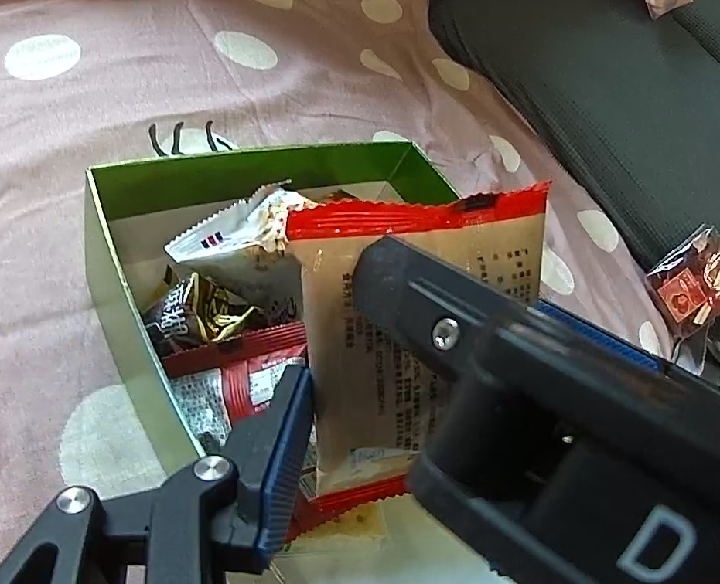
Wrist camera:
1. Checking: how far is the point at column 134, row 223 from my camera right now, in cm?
20.8 centimetres
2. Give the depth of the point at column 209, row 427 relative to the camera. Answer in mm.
160 millimetres
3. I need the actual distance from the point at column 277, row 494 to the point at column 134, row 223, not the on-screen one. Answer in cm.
17.3 centimetres
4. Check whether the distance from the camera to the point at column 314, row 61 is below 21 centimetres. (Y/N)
N
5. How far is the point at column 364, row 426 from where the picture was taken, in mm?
119 millimetres
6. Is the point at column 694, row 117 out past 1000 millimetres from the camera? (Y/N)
N
